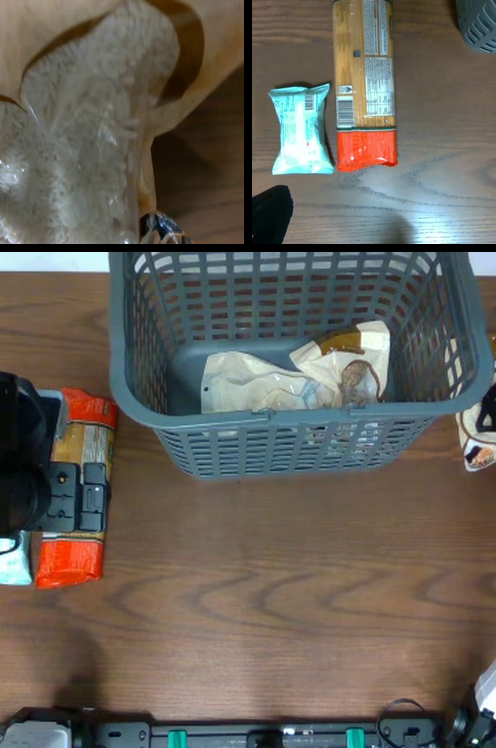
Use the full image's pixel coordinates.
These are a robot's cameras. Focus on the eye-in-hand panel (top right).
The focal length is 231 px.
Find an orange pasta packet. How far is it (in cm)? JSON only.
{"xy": [363, 82], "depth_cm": 31.1}
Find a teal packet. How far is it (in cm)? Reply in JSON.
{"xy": [302, 128], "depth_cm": 31.2}
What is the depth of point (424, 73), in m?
0.347
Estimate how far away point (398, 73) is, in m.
0.346
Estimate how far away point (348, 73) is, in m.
0.313
